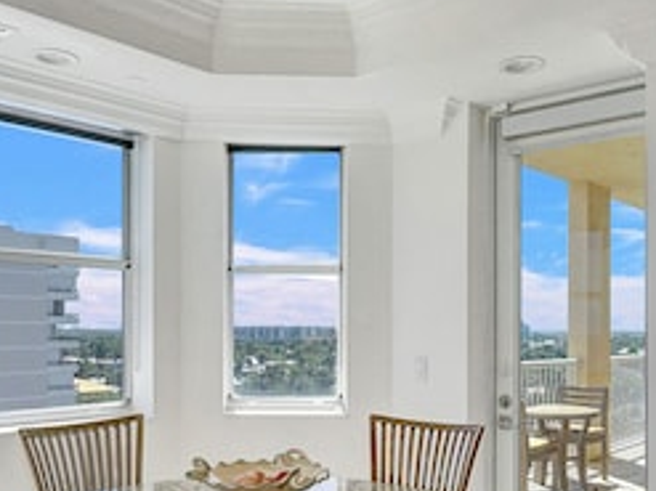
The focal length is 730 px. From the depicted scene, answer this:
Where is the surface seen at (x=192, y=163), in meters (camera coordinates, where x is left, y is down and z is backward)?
(0.72, -0.42, -4.01)

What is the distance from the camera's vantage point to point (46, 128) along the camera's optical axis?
366 centimetres

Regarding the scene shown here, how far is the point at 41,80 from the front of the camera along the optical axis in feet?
11.3

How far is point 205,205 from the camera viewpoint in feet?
13.1

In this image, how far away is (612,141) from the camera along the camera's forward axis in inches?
131

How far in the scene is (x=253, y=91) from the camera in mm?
3575

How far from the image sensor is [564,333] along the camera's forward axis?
11.3ft

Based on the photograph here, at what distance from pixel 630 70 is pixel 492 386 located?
1.57 m

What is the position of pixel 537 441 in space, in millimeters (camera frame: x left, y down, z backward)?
(-1037, 981, -3487)

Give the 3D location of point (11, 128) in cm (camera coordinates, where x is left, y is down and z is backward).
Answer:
(148, -52, -356)

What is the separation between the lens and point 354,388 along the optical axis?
384 cm

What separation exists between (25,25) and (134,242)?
4.41ft

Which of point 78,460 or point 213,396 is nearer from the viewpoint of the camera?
point 78,460

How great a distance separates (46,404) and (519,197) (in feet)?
8.31

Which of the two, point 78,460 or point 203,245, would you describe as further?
point 203,245

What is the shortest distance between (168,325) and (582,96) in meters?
2.32

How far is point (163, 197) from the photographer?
391 cm

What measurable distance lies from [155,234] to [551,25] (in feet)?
7.12

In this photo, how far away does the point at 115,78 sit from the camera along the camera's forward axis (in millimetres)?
3416

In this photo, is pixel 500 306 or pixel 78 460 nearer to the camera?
pixel 78 460

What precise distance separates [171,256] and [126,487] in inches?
55.0
